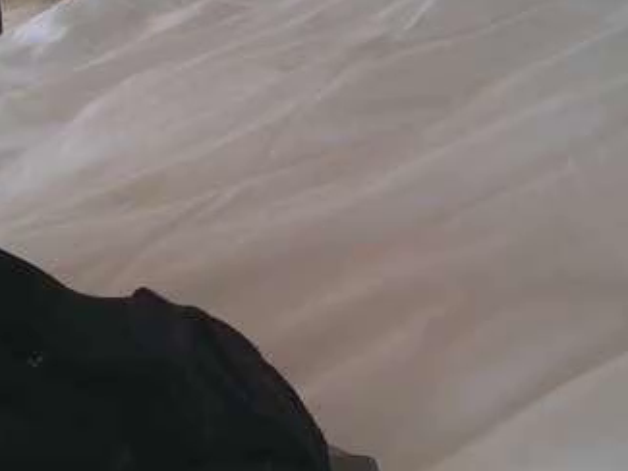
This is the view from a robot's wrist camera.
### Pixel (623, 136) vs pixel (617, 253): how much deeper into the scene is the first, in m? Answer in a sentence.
Pixel (623, 136) sits 0.084 metres further back.

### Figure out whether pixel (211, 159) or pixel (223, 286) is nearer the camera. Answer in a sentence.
That would be pixel (223, 286).

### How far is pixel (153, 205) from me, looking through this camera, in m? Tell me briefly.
About 0.434 metres.

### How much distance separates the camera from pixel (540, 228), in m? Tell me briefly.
Close to 0.349 metres.

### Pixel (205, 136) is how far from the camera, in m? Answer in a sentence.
That's 0.505 metres.

